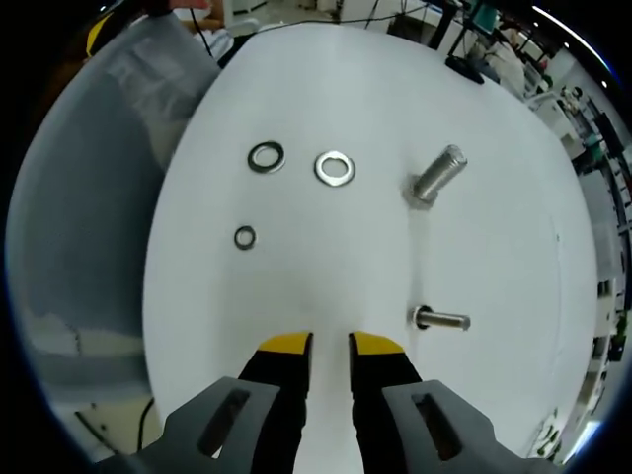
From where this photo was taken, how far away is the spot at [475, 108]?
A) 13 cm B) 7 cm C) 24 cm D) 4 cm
C) 24 cm
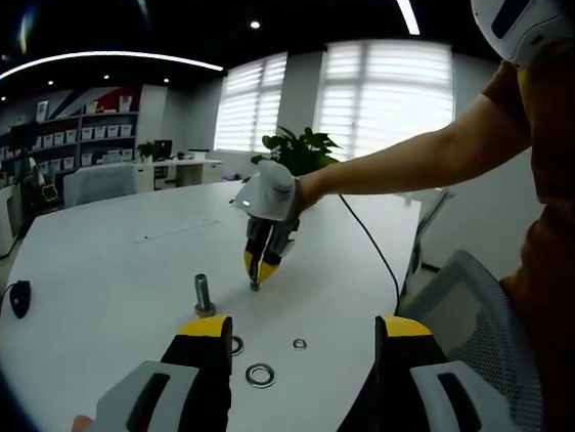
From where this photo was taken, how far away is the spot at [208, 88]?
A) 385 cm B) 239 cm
A) 385 cm
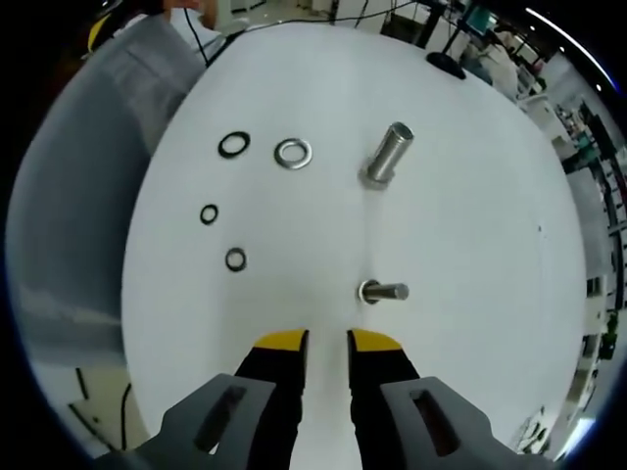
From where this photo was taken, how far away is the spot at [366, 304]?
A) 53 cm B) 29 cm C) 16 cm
C) 16 cm
